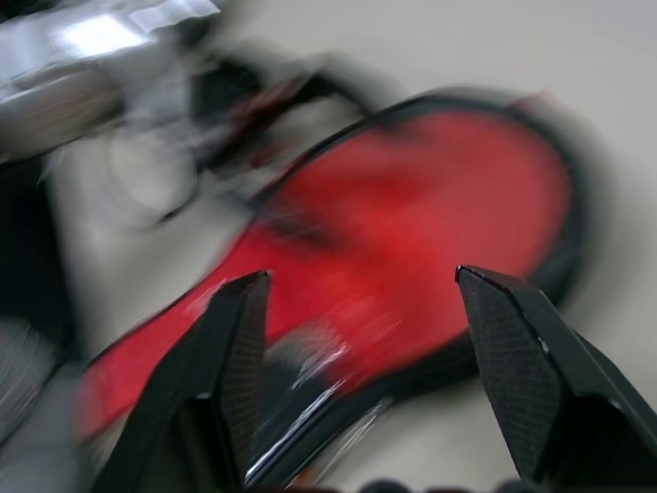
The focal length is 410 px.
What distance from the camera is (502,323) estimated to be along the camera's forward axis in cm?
8.0

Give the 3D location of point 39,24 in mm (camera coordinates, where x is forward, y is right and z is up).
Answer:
(223, -160, 124)

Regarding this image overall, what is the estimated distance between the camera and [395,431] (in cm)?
16.5

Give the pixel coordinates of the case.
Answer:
[411,205]

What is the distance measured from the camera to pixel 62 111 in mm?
235

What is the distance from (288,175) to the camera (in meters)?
0.257

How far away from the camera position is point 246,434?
0.073 meters

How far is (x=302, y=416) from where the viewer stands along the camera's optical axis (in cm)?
17.3

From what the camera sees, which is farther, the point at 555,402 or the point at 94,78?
the point at 94,78

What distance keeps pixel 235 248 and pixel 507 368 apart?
7.49 inches

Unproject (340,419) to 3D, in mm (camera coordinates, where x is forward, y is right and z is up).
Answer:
(168, 7, -73)

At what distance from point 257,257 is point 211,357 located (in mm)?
168

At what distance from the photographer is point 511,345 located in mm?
76

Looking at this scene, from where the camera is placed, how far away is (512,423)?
75 mm

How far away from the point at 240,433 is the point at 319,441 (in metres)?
0.111

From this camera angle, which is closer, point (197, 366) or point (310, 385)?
point (197, 366)

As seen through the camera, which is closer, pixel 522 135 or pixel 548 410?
pixel 548 410

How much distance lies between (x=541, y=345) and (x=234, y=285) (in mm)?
61
